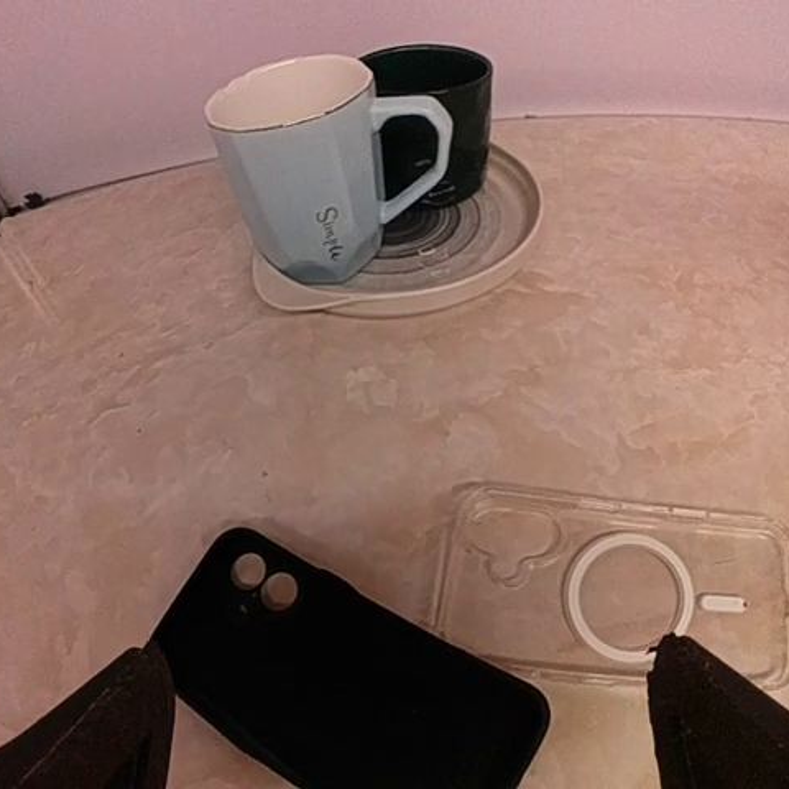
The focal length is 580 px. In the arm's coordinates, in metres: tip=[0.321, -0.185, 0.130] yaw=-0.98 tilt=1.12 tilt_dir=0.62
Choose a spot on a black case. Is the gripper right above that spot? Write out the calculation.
Black case: at (336, 691)
Where the gripper would land: (429, 733)
Gap right in the picture ~ -0.034 m
Gap up in the picture ~ 0.017 m
Picture right, in the arm's axes = (cos(yaw), sin(yaw)) = (cos(-0.98), sin(-0.98)) = (0.557, -0.830)
Picture up, in the arm's axes = (-sin(yaw), cos(yaw)) = (0.830, 0.557)
Move = gap right * picture right + gap up * picture up = -0.034 * (0.557, -0.830) + 0.017 * (0.830, 0.557) = (-0.005, 0.038) m
Goal = tip + move = (0.321, -0.185) + (-0.005, 0.038) = (0.316, -0.147) m
Distance to move = sqrt((-0.005)**2 + 0.038**2) = 0.038 m
Lined up (within 0.02 m)? 0.038 >= 0.02, so no
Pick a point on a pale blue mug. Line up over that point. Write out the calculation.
Pale blue mug: at (295, 124)
Where the gripper would land: (429, 733)
Gap right in the picture ~ -0.043 m
Gap up in the picture ~ 0.213 m
Picture right, in the arm's axes = (cos(yaw), sin(yaw)) = (cos(-0.98), sin(-0.98)) = (0.557, -0.830)
Picture up, in the arm's axes = (-sin(yaw), cos(yaw)) = (0.830, 0.557)
Move = gap right * picture right + gap up * picture up = -0.043 * (0.557, -0.830) + 0.213 * (0.830, 0.557) = (0.153, 0.154) m
Goal = tip + move = (0.321, -0.185) + (0.153, 0.154) = (0.474, -0.031) m
Distance to move = sqrt(0.153**2 + 0.154**2) = 0.217 m
Lined up before the move (within 0.02 m)? 0.217 >= 0.02, so no
